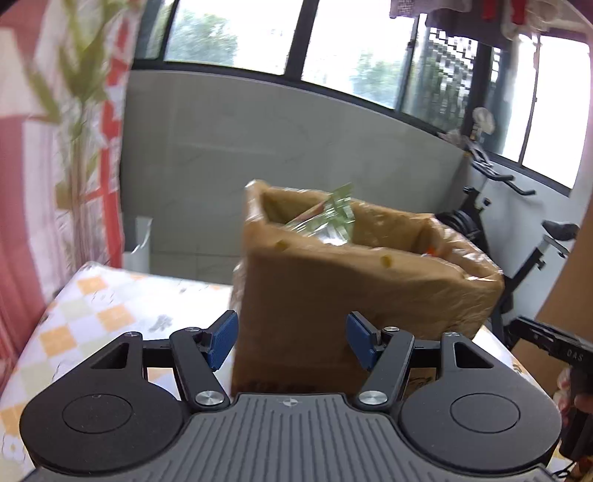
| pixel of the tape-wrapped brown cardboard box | 345,289 |
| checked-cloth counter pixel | 96,308 |
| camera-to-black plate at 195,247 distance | not in view |
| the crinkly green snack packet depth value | 29.2 centimetres |
